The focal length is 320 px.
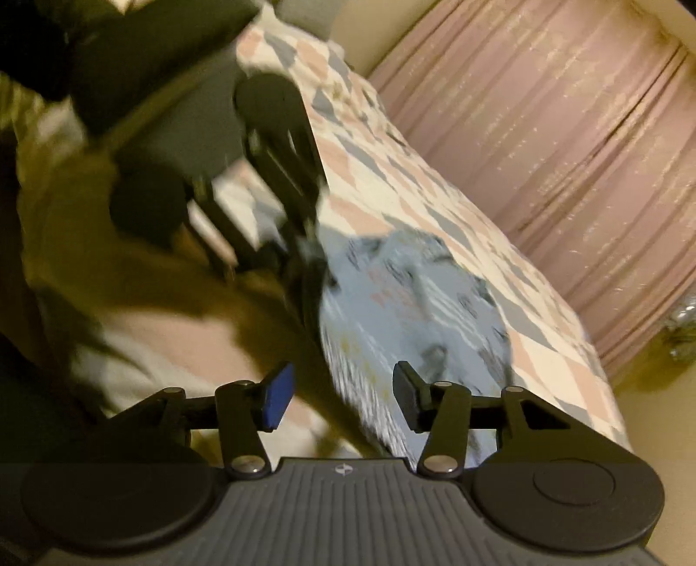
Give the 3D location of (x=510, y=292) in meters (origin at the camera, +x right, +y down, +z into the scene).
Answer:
(0.374, 0.015, 0.648)

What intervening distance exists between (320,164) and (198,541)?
176mm

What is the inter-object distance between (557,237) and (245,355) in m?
1.849

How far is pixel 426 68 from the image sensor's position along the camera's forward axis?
1.543 m

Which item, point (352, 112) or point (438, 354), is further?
point (352, 112)

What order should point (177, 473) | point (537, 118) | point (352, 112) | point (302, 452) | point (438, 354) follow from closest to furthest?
point (177, 473), point (302, 452), point (438, 354), point (352, 112), point (537, 118)

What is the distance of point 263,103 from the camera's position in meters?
0.144

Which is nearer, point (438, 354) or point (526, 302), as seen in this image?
point (438, 354)

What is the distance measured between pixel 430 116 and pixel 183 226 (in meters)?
1.877

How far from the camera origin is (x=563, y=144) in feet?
4.355

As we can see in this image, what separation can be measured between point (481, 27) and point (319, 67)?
135.3 cm

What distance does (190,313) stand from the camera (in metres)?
0.155

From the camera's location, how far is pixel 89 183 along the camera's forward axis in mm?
159

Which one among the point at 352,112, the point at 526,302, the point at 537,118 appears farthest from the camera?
the point at 537,118

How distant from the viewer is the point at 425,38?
146.3 cm

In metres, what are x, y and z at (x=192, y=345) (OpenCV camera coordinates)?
(-0.075, 0.029, 0.143)

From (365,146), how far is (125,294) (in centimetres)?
75.3

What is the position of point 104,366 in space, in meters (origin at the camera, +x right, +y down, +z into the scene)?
(-0.110, 0.037, 0.112)

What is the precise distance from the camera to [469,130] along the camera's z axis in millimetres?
1562

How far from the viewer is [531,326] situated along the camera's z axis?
56.5 centimetres

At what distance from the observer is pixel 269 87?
0.470 ft

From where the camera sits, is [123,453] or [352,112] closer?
[123,453]

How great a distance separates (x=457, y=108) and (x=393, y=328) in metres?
1.798
